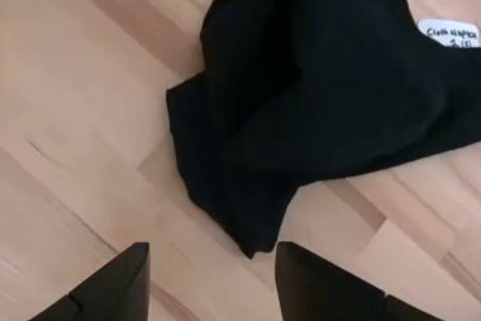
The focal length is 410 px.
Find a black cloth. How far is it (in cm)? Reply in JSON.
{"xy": [331, 97], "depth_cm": 21.4}
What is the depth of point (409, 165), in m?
0.29
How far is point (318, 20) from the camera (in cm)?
21.4
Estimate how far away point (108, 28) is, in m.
0.28
